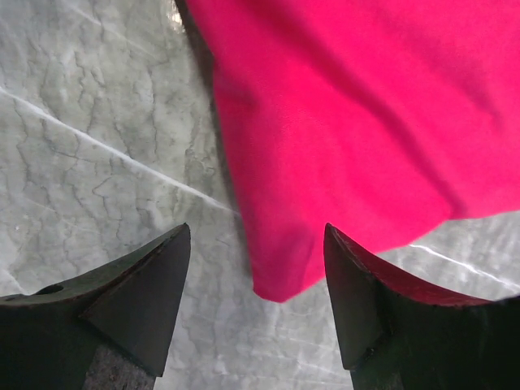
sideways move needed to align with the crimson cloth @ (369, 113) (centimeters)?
5.7 cm to the right
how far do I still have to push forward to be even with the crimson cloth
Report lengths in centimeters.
roughly 5.4 cm
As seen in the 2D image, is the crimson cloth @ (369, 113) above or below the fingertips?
above
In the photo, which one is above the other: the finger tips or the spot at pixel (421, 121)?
the spot at pixel (421, 121)
